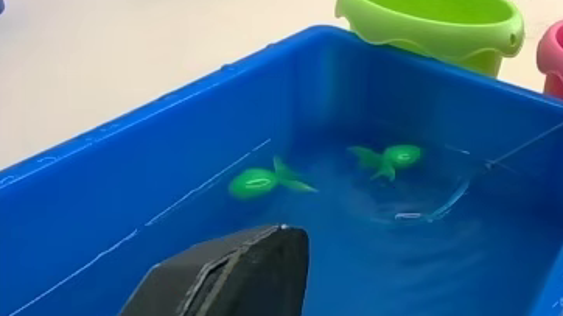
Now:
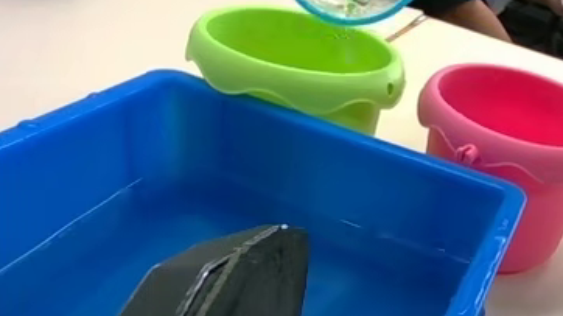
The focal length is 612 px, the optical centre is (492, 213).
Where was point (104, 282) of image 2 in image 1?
[279, 202]
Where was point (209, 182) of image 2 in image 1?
[354, 124]
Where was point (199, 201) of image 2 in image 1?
[346, 141]
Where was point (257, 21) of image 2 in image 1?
out of view
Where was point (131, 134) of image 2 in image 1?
[294, 80]
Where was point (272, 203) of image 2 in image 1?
[409, 142]
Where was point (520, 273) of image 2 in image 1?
out of view
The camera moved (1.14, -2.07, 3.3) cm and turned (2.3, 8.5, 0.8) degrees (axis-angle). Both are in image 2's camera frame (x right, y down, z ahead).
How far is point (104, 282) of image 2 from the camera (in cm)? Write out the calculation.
Same point in image 1: (279, 202)
Lens distortion: small
Corrected for the turn = (279, 202) rotated by (-2.3, -8.5, -0.8) degrees = (171, 231)
Shift in x = 171 - 104 = 67 px
Pixels from centre = 171 - 492 = -321 px
Depth = (focal length * move right - pixels from centre * move ahead) / shift = (612 * 1.14 - (-321) * 3.3) / 67 = (697.68 - (-1059.3)) / 67 = 1756.98 / 67 = 26.2 cm
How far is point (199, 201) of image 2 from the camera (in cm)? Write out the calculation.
Same point in image 1: (346, 141)
Lens distortion: small
Corrected for the turn = (346, 141) rotated by (-2.3, -8.5, -0.8) degrees = (246, 166)
Shift in x = 246 - 199 = 47 px
Pixels from centre = 246 - 492 = -246 px
Depth = (focal length * move right - pixels from centre * move ahead) / shift = (612 * 1.14 - (-246) * 3.3) / 47 = (697.68 - (-811.8)) / 47 = 1509.48 / 47 = 32.1 cm
